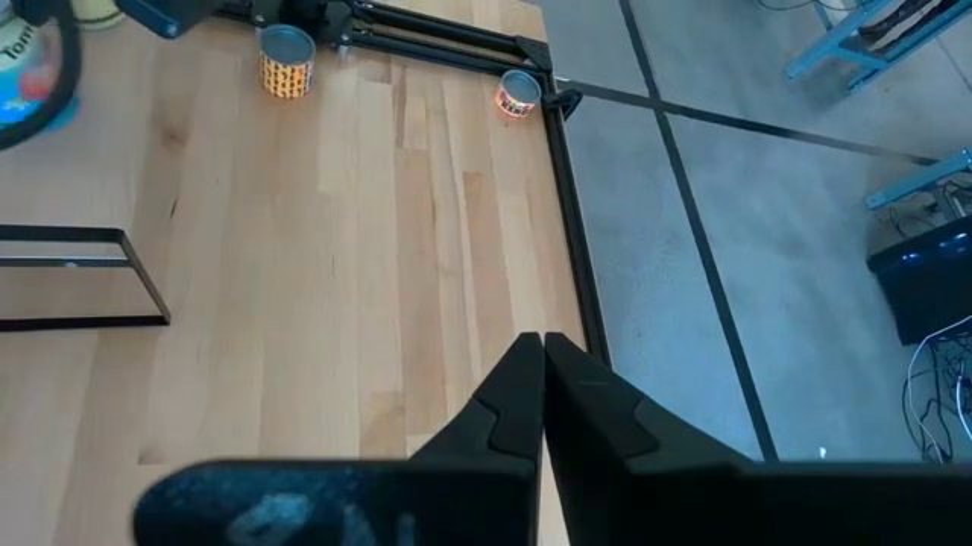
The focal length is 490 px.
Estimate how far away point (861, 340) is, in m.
2.24
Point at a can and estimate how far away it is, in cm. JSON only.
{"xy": [289, 50], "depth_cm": 58.7}
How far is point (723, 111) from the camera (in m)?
2.58
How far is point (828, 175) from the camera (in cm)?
271.8
